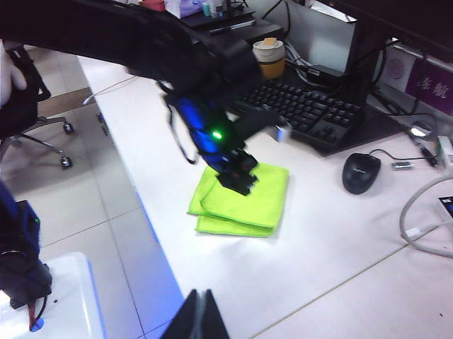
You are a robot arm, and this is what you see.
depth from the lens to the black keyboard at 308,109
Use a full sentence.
In camera coordinates, the black keyboard at 308,109 has a depth of 73.4 centimetres.
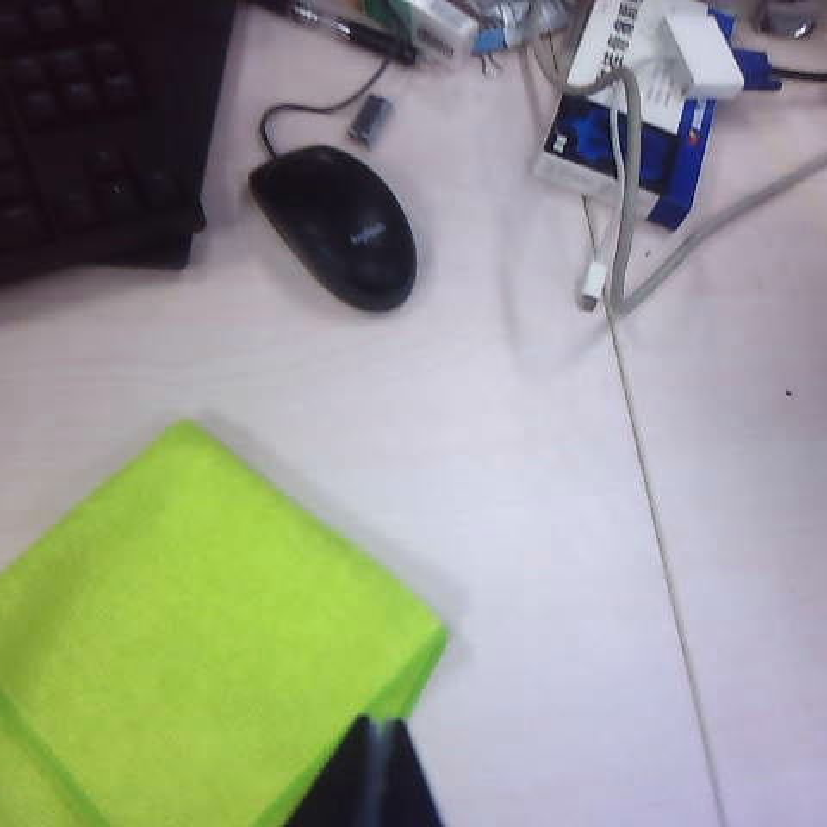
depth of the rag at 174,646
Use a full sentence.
In camera coordinates, the rag at 174,646 has a depth of 32.2 centimetres.
